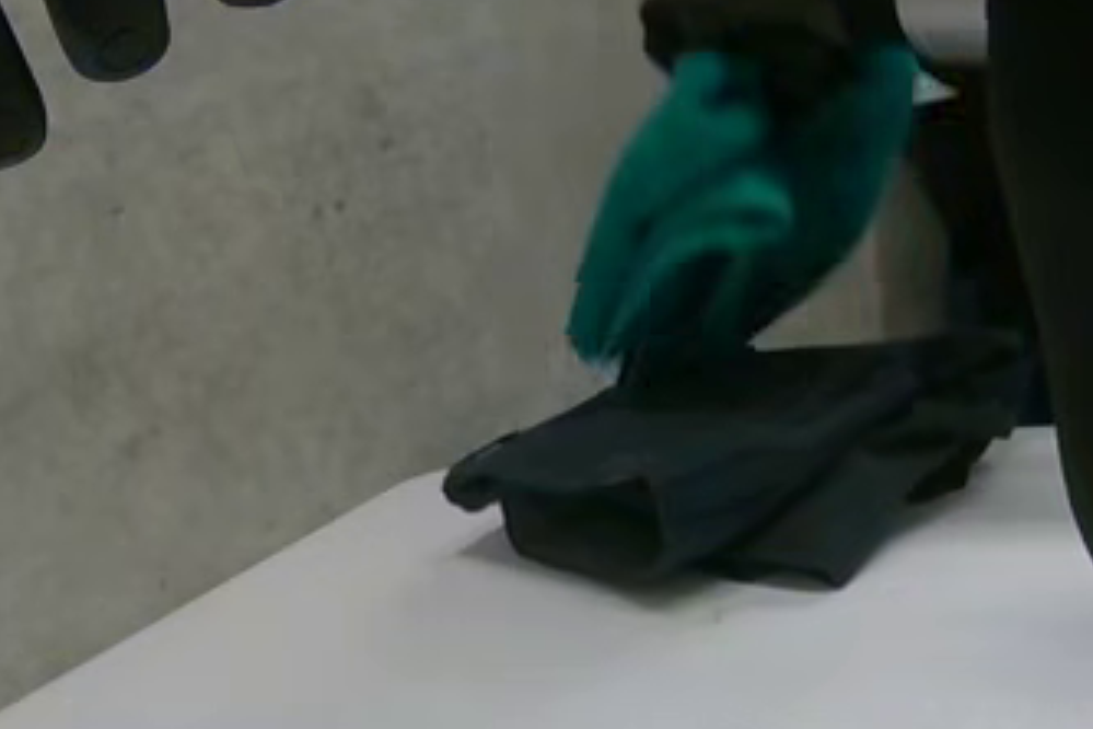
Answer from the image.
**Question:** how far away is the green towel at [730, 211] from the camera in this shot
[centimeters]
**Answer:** 61.4

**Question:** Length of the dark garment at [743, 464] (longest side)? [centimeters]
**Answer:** 27.9

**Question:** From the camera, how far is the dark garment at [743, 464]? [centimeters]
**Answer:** 57.0

